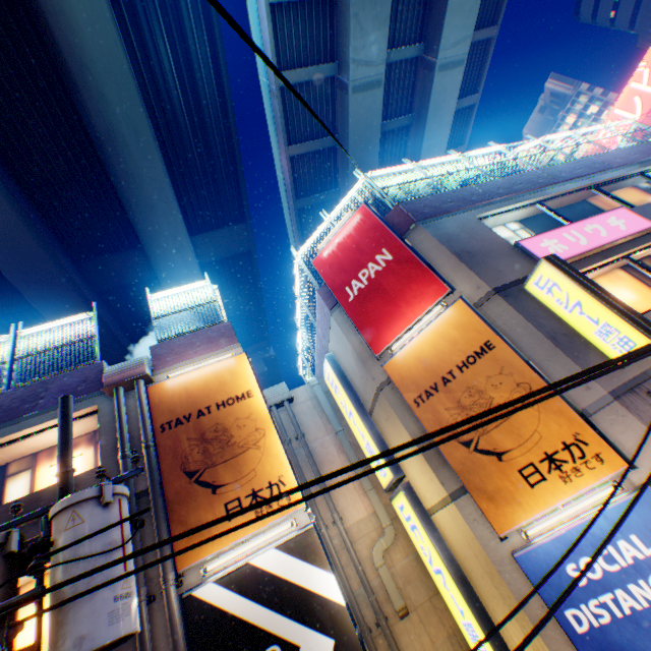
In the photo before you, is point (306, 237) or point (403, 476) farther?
point (306, 237)

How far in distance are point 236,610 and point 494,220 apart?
11.8 meters

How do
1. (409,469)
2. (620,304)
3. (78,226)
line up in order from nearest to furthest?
(620,304)
(409,469)
(78,226)

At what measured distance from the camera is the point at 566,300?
692 centimetres

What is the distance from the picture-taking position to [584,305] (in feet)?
21.7

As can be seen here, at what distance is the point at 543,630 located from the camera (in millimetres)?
5848

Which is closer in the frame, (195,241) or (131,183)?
(131,183)

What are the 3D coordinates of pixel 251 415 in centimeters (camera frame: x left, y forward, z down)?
(184, 810, 224)

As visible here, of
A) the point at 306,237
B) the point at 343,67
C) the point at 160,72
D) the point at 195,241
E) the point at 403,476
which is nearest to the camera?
the point at 403,476

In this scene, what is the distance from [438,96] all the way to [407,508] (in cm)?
2178

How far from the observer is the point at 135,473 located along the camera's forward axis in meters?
4.94

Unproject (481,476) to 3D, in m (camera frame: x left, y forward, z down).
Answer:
(-3.26, 6.79, 3.15)

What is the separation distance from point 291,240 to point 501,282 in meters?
20.9

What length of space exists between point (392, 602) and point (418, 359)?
22.0ft

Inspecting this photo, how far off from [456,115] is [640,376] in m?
23.2

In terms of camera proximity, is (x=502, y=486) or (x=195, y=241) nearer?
(x=502, y=486)

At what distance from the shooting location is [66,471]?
198 inches

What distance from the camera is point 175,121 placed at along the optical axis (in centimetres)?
1694

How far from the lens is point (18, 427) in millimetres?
7891

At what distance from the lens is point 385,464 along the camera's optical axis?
2717 mm

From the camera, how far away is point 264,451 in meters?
7.57

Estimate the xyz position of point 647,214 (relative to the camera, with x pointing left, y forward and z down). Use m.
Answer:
(-10.05, 10.16, -3.48)

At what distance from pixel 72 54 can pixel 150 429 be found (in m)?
14.9
